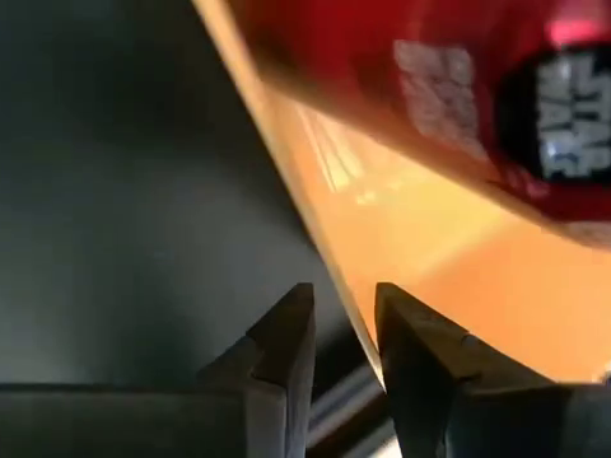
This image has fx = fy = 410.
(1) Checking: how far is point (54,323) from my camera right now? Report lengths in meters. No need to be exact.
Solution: approximately 0.14 m
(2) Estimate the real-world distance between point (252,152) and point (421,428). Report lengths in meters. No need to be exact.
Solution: approximately 0.10 m
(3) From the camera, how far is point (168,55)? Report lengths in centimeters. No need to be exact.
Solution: approximately 12 cm
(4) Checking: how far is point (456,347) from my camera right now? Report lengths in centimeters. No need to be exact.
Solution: approximately 7 cm
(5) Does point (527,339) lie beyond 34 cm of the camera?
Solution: no
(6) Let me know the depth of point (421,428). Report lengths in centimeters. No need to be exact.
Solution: approximately 7 cm
